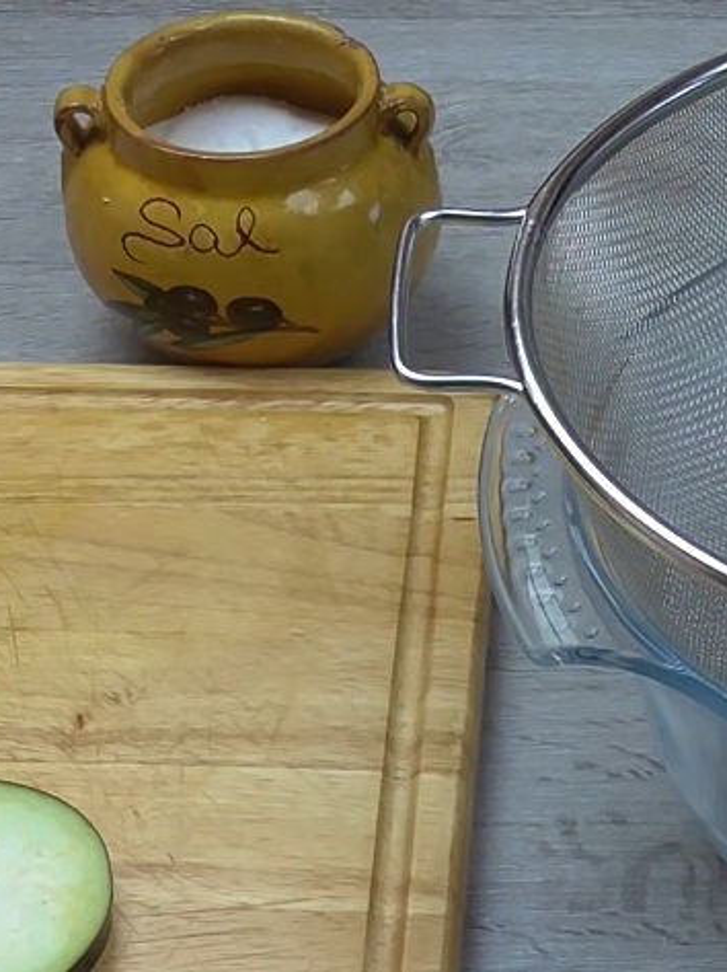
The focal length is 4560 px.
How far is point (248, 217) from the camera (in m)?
1.27
